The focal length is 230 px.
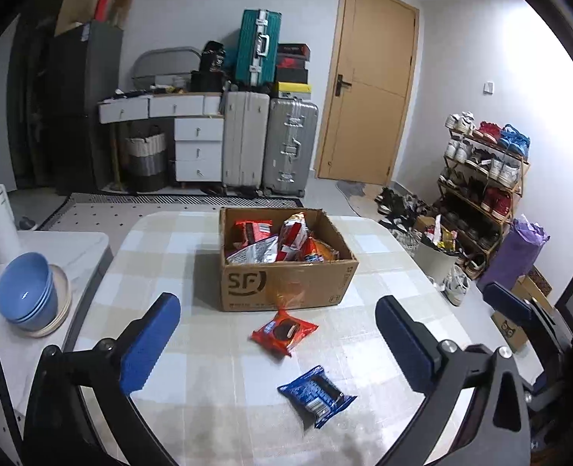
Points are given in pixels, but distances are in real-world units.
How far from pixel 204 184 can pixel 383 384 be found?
2.277 meters

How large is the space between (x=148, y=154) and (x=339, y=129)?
7.426 feet

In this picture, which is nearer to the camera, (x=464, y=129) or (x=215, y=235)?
(x=215, y=235)

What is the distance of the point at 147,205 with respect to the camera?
69.60 inches

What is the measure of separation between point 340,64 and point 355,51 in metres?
0.304

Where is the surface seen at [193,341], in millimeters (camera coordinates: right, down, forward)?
(-154, 183, 340)

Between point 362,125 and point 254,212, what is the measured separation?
112.48 inches

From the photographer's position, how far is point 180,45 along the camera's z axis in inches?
59.68

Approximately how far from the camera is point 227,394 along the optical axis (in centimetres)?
27.1

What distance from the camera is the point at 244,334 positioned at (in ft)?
1.224

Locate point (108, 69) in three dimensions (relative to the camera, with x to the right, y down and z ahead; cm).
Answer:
(-161.6, -150.4, 124.9)

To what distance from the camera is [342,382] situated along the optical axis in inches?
12.30

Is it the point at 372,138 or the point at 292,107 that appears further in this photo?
the point at 372,138

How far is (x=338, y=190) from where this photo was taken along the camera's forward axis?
2.776 m

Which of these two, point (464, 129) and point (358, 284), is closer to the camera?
point (358, 284)

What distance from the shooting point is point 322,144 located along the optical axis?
2815mm

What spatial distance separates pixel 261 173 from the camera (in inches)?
88.20
